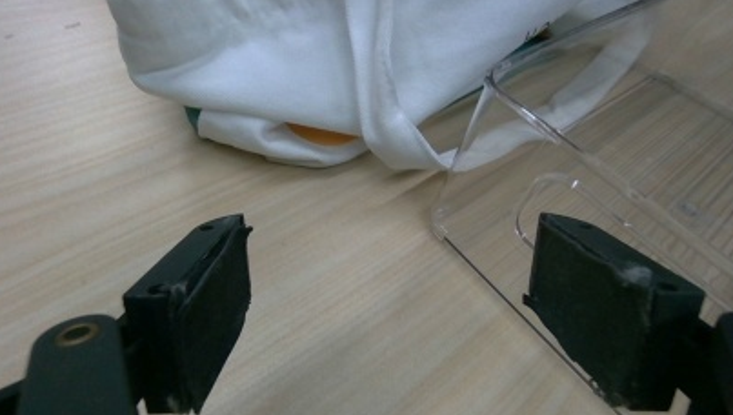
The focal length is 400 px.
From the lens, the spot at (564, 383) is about 0.148 metres away.
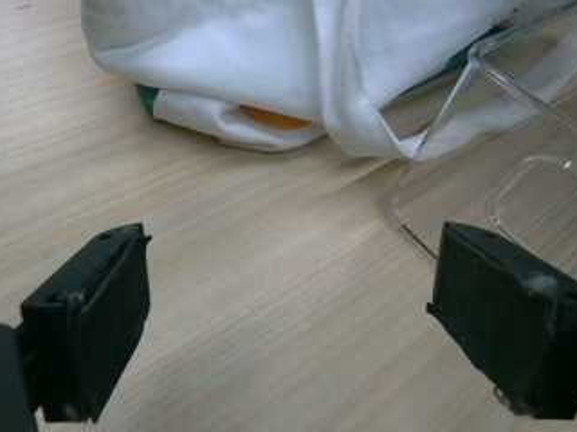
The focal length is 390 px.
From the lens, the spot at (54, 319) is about 0.061 metres away.
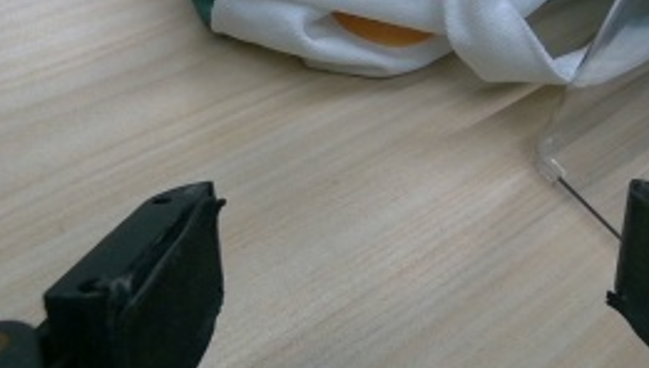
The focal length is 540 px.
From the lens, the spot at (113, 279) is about 0.068 metres away.
